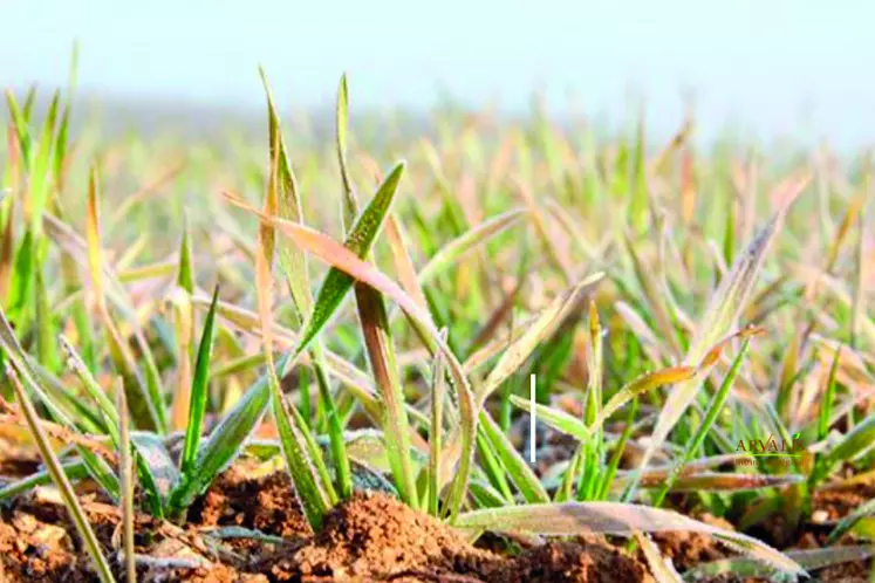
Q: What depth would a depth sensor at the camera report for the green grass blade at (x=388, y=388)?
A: 53.9 cm
